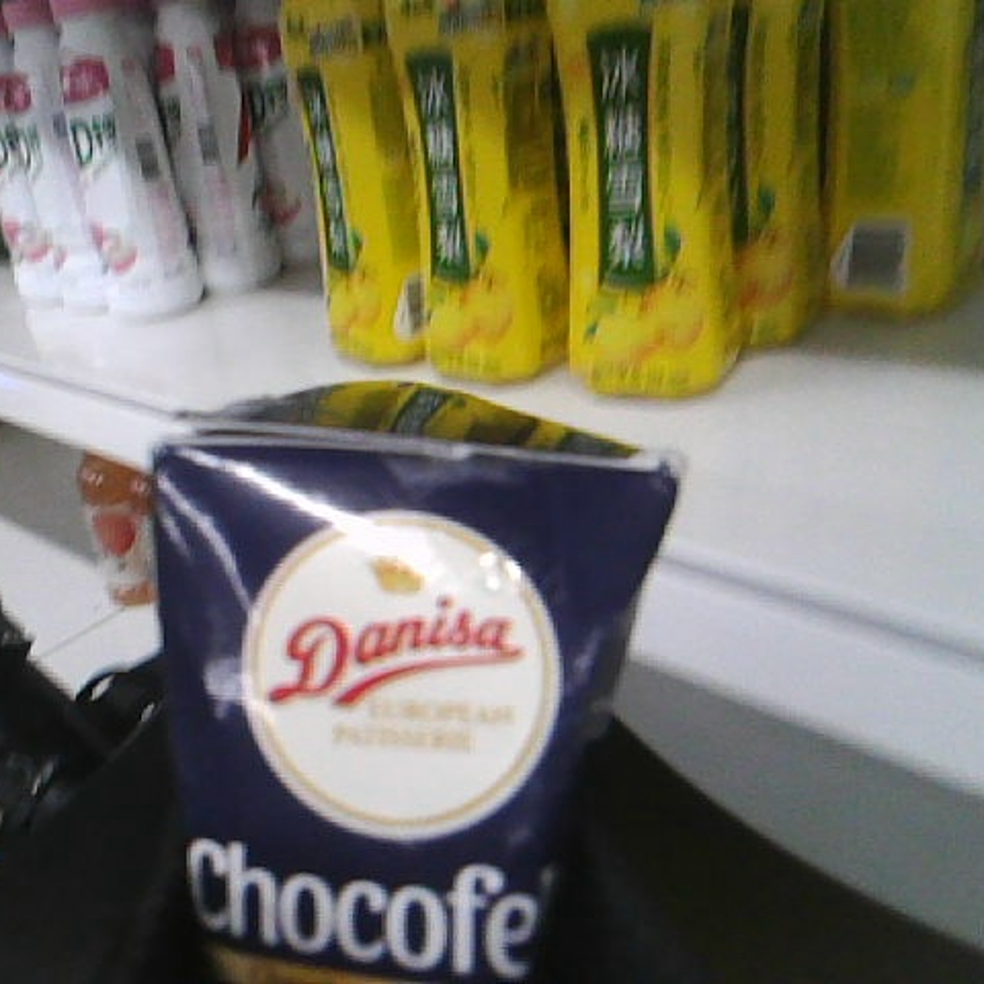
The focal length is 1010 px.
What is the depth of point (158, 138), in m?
0.624
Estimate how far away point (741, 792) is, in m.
0.637
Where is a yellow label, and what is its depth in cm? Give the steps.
Position in the image: (472, 60)
Edges: (420, 192), (557, 181)
Size in pixels = √((557 - 420)² + (192 - 181)²) = 137 px
Physical size ≈ 5.8 cm
Distance from the camera = focal length × physical size / size in pixels = 1010 × 5.8 / 137 = 42.8 cm
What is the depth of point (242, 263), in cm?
67.0
